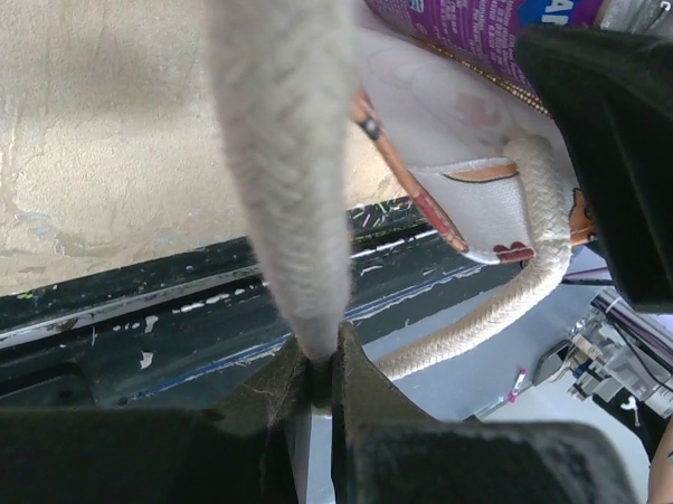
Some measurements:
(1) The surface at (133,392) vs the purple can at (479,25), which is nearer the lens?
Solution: The purple can at (479,25), by the look of it.
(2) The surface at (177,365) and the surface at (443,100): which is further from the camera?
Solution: Looks like the surface at (177,365).
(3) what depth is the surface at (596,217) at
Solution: It's roughly 11.0 cm from the lens.
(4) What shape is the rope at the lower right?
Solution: a curved loop
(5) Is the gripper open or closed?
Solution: closed on the rope
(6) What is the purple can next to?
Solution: The purple can is next to a white bag with orange trim.
